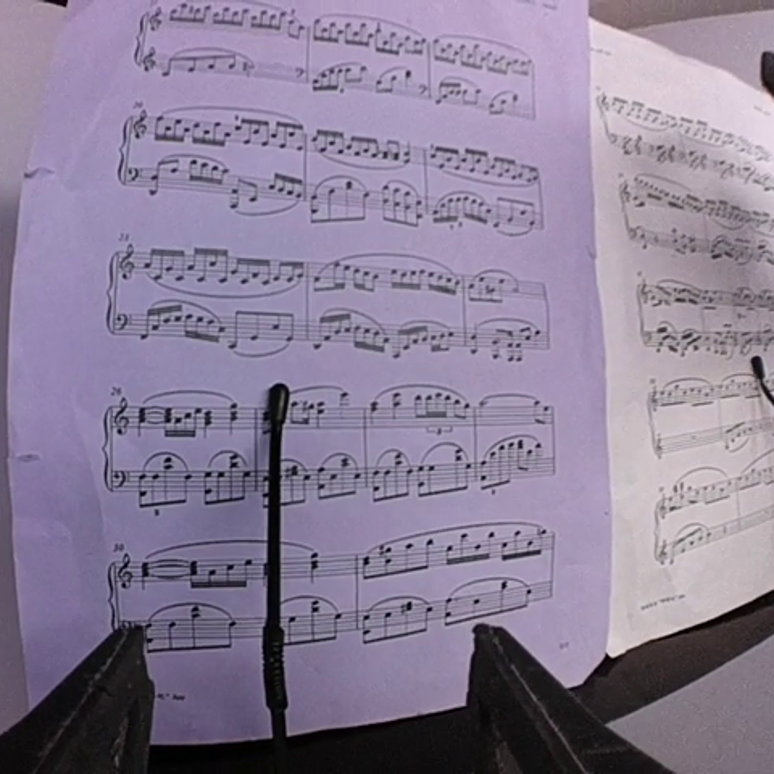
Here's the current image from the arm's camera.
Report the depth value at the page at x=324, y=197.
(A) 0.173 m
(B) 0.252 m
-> A
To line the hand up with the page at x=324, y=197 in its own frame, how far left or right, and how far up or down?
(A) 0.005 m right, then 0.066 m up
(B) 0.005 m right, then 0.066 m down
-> A
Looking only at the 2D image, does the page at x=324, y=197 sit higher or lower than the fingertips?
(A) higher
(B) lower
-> A
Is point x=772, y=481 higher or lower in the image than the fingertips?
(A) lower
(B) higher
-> B
